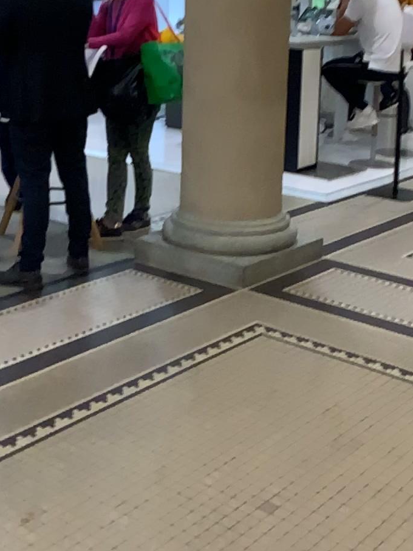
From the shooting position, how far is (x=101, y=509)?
2792 millimetres

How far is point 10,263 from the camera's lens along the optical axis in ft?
15.7

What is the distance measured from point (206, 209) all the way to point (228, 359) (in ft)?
3.95

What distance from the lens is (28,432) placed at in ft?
10.5

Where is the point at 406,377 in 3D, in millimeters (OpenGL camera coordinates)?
(764, -389, -3701)

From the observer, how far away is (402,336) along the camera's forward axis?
13.4 feet

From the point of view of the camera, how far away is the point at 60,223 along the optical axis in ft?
15.4

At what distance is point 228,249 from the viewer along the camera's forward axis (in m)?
4.77

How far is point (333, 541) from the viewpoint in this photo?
266 cm

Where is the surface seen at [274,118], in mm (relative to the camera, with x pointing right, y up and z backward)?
(338, 782, -4744)

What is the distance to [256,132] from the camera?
4705 mm

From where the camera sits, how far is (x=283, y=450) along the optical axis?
3.14 m

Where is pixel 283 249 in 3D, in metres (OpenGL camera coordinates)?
(0.39, 0.13, -4.91)
